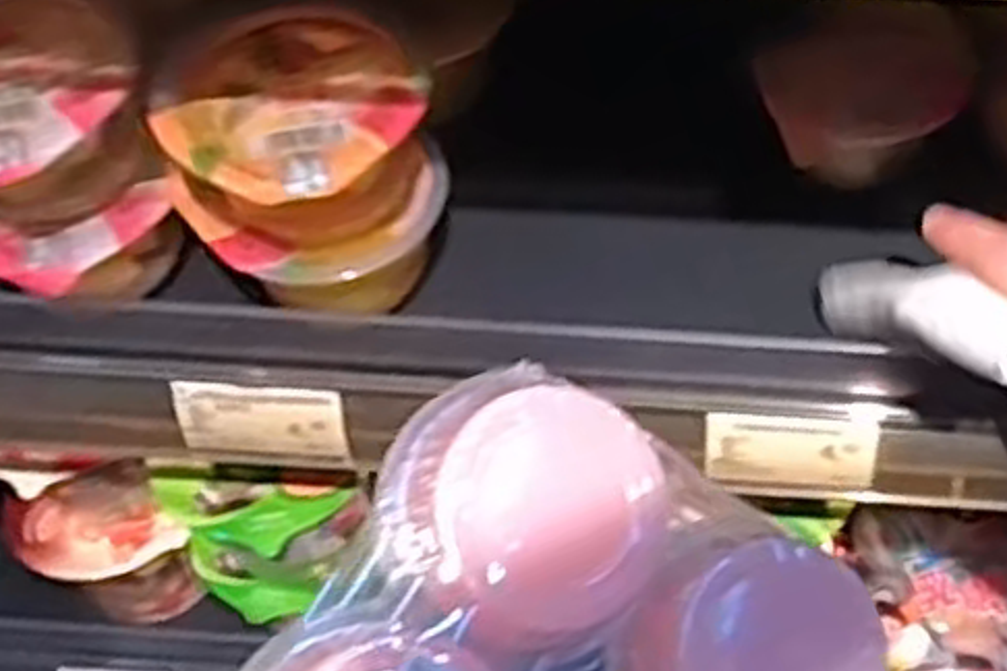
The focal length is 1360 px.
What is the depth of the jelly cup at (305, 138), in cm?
47.3
